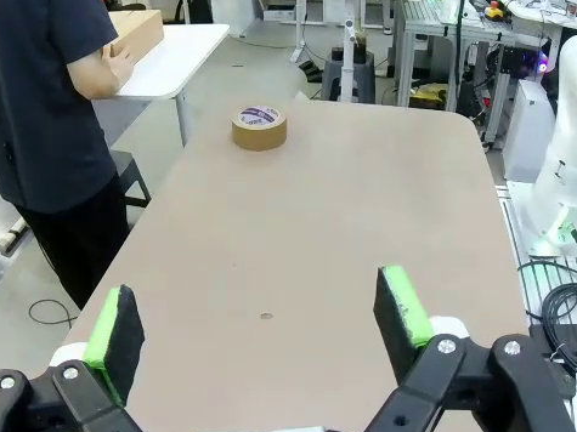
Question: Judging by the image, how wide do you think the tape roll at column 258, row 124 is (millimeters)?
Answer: It measures about 103 millimeters.

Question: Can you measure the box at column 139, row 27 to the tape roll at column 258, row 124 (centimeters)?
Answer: approx 65.4 centimeters

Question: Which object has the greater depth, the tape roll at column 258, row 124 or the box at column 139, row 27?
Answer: Looks like the box.

